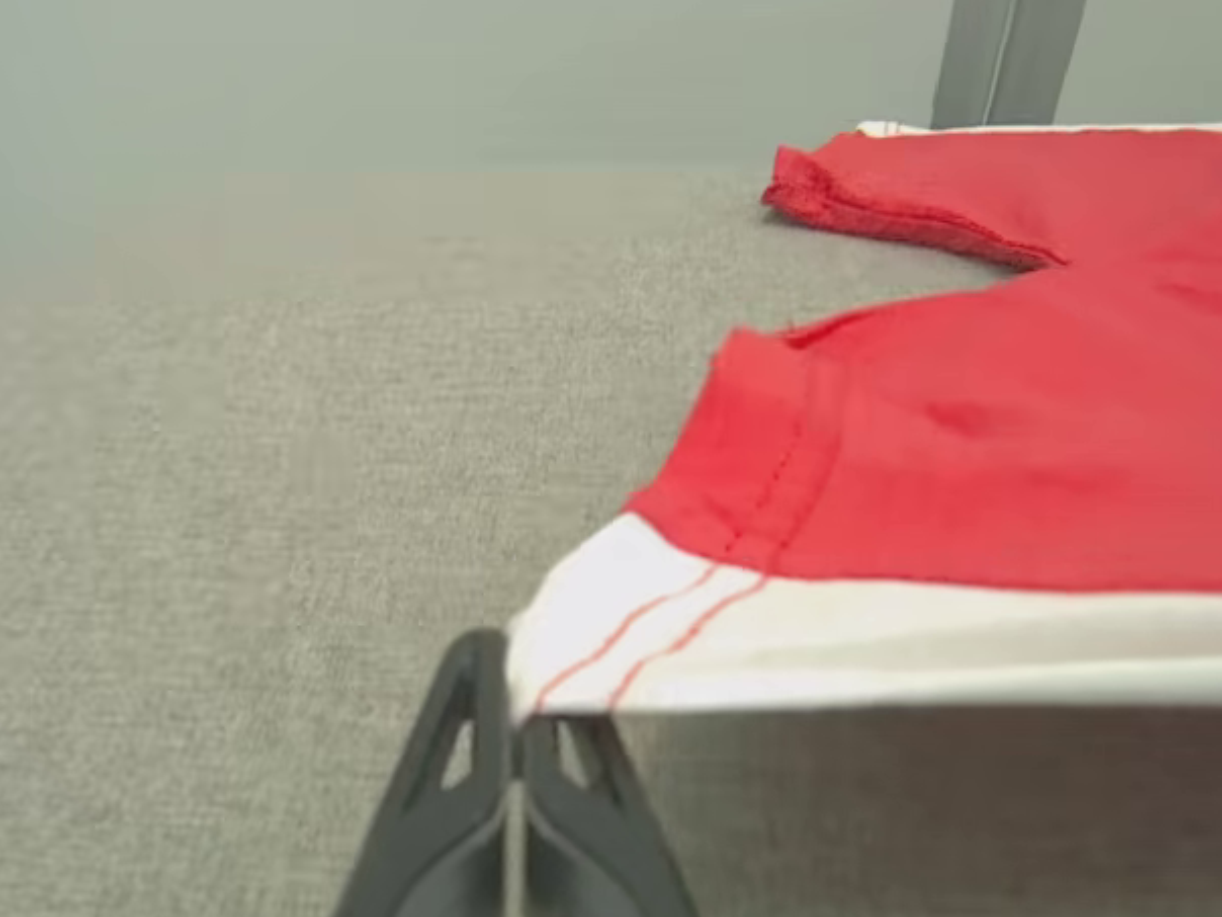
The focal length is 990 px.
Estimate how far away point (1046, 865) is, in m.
0.141
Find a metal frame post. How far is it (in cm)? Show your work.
Pixel: (1022, 15)
Opposite edges: (951, 7), (1076, 32)
Size in pixels = sqrt((1076 - 951)^2 + (32 - 7)^2) = 127 px
Real size ≈ 7.4 cm
Depth = focal length * real size / size in pixels = 990 * 7.4 / 127 = 57.7 cm
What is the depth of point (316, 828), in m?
0.159
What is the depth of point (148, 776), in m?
0.170
